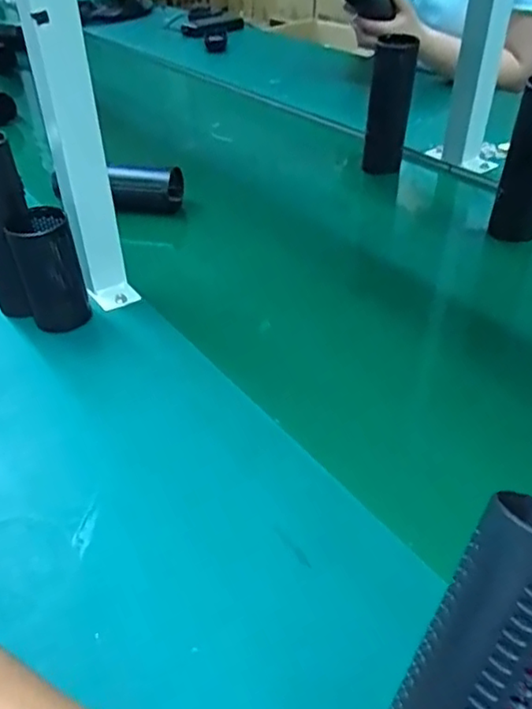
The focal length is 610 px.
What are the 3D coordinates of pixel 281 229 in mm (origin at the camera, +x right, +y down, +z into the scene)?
(19, -164, 823)

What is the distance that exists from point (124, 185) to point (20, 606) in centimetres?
52.9

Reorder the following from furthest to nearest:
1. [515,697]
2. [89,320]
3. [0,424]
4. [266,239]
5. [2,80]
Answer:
[2,80] > [266,239] > [89,320] > [0,424] > [515,697]

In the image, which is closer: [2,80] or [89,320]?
[89,320]

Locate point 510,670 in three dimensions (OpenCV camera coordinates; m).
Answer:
(0.061, 0.080, 0.153)

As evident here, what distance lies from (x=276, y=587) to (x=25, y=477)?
0.20 metres

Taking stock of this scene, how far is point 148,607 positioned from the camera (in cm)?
36.0

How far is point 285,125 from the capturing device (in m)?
1.20

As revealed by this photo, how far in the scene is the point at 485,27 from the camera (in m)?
0.78

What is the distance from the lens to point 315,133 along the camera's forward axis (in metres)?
1.21

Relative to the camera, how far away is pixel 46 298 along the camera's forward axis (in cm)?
56.3

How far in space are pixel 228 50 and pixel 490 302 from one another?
0.99m

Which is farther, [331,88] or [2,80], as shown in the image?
[2,80]

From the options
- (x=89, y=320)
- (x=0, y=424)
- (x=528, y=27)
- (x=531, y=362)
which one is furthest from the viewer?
(x=528, y=27)

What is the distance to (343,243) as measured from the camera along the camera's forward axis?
81.9 centimetres

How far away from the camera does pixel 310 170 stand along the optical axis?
1.27m

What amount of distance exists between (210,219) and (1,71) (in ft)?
2.92

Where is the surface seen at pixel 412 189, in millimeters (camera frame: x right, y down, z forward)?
(332, -374, 1450)

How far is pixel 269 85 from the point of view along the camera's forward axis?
1.25 meters

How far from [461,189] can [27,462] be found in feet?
2.26

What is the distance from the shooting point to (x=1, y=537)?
1.303 ft

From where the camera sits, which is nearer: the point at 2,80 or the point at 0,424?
the point at 0,424

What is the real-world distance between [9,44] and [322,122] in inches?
28.68
